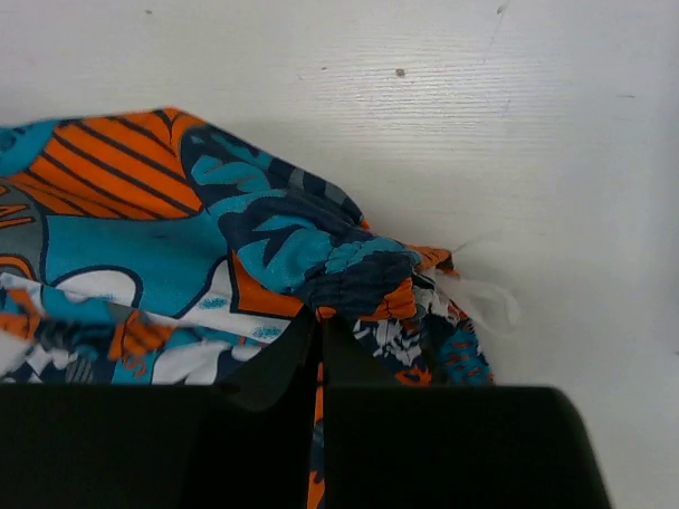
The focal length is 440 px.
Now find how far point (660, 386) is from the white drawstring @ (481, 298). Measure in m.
0.132 m
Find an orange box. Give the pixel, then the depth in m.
Orange box not found
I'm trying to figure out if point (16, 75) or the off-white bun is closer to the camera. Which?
No off-white bun in this image
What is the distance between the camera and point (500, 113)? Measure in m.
0.290 m
